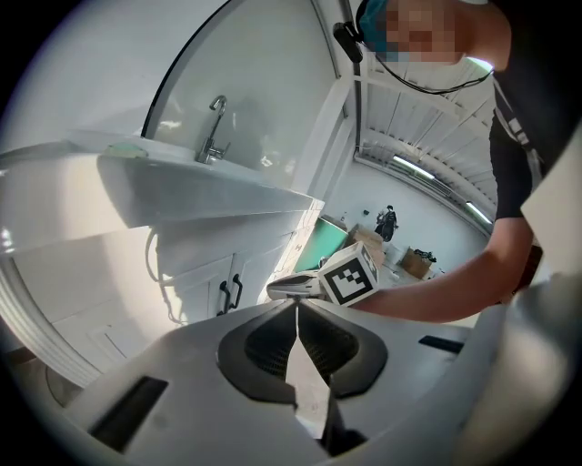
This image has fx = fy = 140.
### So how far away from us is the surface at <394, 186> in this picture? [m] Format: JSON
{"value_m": 3.74}

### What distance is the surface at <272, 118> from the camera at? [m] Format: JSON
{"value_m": 0.83}

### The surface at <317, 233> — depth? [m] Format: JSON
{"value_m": 1.00}

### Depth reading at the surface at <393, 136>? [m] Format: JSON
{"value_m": 2.40}

